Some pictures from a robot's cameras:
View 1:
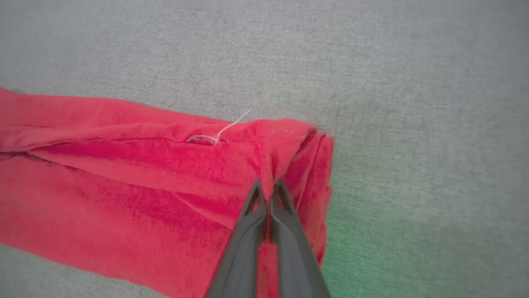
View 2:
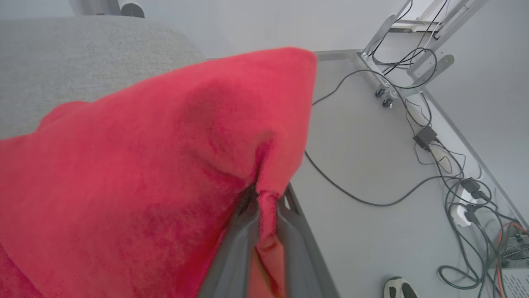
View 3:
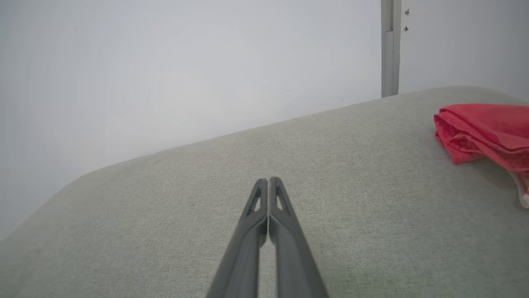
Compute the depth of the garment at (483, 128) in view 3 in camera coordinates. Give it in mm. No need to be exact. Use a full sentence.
The garment at (483, 128) in view 3 lies at roughly 190 mm from the camera.

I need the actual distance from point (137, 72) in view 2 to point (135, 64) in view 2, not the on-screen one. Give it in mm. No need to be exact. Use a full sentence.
A string stretched from point (137, 72) in view 2 to point (135, 64) in view 2 would measure 13 mm.

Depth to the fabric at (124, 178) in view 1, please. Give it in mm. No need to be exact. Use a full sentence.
Along the camera's viewing axis, the fabric at (124, 178) in view 1 is 148 mm out.

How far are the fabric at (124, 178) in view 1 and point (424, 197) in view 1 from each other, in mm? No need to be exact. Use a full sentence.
The real-world distance between the fabric at (124, 178) in view 1 and point (424, 197) in view 1 is approximately 204 mm.

